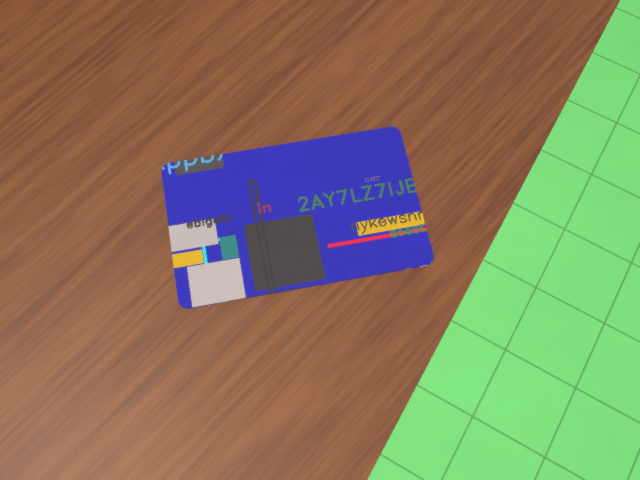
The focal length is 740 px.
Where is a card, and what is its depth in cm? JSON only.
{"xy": [293, 217], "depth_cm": 25.2}
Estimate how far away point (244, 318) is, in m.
0.239
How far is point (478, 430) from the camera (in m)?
0.227
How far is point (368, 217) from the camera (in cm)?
25.3
